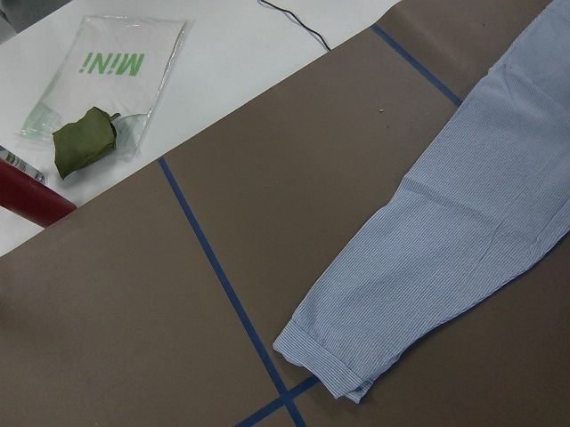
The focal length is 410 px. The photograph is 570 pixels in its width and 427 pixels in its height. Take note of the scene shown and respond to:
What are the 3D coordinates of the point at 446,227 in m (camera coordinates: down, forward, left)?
(0.014, 0.507, -0.197)

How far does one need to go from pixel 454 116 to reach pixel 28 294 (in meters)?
0.651

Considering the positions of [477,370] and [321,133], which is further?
[321,133]

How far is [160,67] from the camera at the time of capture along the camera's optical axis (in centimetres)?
87.6

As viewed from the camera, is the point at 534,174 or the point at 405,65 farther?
the point at 405,65

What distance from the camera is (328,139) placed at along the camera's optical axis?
0.595 m

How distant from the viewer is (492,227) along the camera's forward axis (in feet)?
1.626

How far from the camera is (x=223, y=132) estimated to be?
2.097 ft

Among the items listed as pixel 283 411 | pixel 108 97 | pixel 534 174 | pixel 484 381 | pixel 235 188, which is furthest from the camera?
pixel 108 97

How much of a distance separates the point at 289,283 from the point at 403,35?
16.61 inches

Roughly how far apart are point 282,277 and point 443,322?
195mm

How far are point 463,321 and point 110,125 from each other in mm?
693

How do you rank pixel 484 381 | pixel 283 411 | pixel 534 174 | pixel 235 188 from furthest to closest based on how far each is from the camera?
1. pixel 235 188
2. pixel 534 174
3. pixel 283 411
4. pixel 484 381

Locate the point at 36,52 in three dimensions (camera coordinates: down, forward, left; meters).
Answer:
(-0.390, 0.984, 0.595)

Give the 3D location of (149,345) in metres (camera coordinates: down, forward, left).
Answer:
(0.166, 0.528, 0.174)

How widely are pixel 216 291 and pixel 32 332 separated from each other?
27.0 centimetres

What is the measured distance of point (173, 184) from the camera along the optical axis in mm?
620

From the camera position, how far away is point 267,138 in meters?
0.618

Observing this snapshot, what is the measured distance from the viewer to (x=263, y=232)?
0.557 m

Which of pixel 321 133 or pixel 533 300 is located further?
pixel 321 133

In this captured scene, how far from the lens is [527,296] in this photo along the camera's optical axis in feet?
1.503

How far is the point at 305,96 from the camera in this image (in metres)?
0.634

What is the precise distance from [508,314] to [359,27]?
23.70 inches
